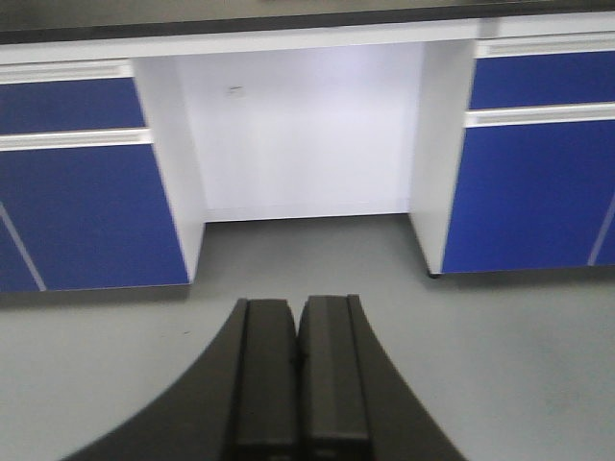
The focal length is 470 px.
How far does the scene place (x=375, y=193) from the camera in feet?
4.936

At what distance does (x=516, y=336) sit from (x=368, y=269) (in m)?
0.414

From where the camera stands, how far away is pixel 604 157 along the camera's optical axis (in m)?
1.050

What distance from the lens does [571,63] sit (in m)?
0.921

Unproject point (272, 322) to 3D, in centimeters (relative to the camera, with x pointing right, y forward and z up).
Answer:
(-0.5, 10.7, -2.5)

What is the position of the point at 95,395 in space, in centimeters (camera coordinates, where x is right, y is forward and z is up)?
(-46.3, 110.6, -42.9)

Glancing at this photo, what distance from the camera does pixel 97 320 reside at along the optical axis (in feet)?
4.246

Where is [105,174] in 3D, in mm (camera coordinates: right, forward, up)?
(-418, 1044, 77)

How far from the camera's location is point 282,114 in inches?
52.35

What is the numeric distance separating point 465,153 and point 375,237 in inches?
20.78

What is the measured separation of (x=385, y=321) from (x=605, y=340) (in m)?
0.515

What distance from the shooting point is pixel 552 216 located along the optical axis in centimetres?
114.6

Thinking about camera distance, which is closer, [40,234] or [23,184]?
[23,184]

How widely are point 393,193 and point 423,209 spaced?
16.5cm

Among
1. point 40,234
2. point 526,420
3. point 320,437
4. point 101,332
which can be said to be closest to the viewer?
point 320,437

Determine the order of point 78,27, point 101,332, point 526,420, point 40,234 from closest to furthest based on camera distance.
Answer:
1. point 78,27
2. point 526,420
3. point 40,234
4. point 101,332

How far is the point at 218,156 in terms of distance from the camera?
1405 millimetres

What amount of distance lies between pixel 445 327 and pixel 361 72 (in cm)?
69.4

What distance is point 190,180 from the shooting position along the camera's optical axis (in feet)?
4.302

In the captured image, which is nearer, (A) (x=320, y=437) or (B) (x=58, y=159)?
(A) (x=320, y=437)

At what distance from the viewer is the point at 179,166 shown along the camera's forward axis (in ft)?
3.931

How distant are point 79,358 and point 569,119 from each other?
4.117 ft
